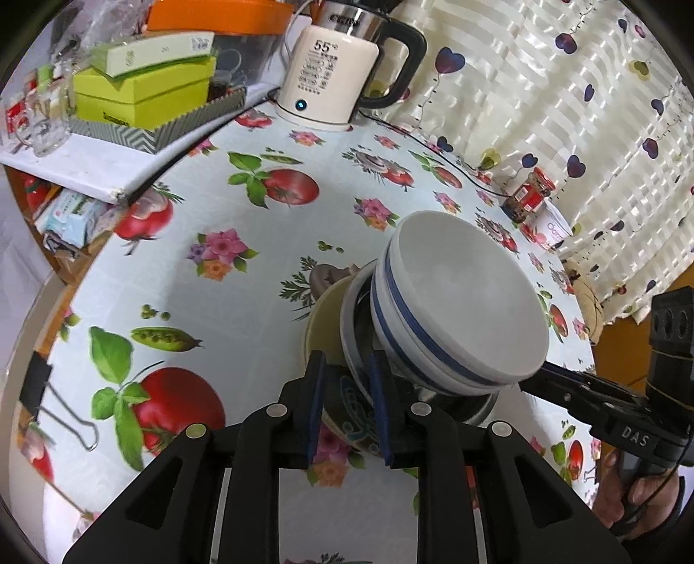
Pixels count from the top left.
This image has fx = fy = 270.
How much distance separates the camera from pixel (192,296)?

0.179 meters

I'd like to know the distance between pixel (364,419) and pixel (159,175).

0.350 meters

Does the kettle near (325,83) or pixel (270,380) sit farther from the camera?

the kettle near (325,83)

